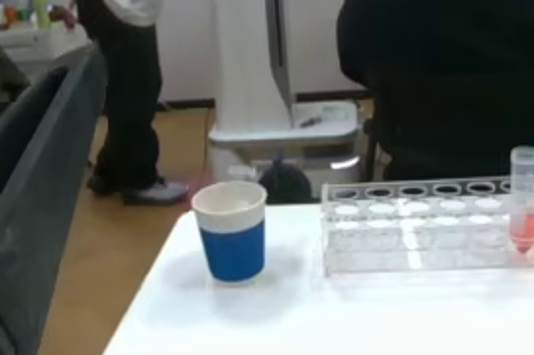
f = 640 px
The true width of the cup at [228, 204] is 0.063 meters.
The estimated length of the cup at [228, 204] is 0.103 meters.
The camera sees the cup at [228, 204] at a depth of 0.686 meters.
